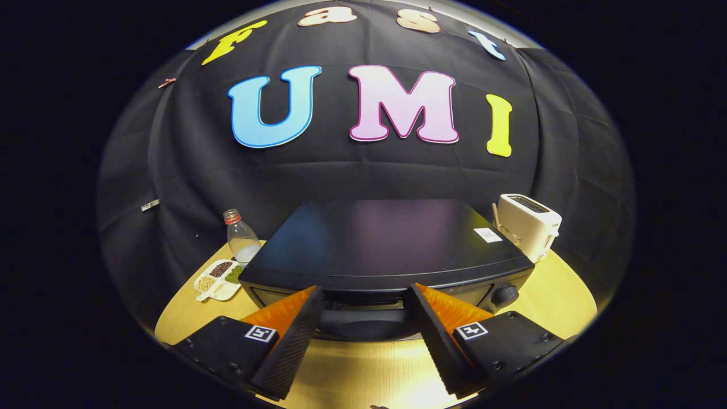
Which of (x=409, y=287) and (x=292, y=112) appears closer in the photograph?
(x=409, y=287)

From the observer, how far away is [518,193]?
660 mm

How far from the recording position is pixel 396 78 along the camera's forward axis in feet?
1.422

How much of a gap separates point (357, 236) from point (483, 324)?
182mm

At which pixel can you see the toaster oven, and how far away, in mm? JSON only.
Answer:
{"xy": [386, 244], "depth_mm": 207}

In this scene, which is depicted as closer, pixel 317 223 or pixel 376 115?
pixel 317 223

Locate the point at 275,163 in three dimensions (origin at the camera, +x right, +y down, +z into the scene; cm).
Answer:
(-29.0, -17.3, 50.8)

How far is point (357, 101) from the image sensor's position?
0.461 m

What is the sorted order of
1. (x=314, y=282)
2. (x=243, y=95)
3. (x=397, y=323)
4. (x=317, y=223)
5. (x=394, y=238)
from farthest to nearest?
(x=243, y=95)
(x=317, y=223)
(x=394, y=238)
(x=314, y=282)
(x=397, y=323)

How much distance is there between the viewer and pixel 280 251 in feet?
0.633

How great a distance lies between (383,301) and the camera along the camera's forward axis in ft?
0.483

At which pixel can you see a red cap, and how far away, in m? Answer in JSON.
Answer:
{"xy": [233, 220], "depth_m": 0.260}

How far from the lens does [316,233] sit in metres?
0.232

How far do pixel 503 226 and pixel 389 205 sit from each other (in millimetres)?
407

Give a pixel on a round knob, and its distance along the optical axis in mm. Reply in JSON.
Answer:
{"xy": [505, 295], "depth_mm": 152}

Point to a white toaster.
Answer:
[529,225]

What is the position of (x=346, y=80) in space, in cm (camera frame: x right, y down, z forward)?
(-6.8, -45.7, 42.6)

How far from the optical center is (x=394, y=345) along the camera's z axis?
0.231 metres

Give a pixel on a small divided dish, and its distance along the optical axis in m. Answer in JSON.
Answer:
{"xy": [218, 278], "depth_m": 0.345}

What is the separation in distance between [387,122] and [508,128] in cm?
53.2

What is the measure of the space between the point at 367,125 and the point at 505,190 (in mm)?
637

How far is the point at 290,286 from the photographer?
0.144 metres
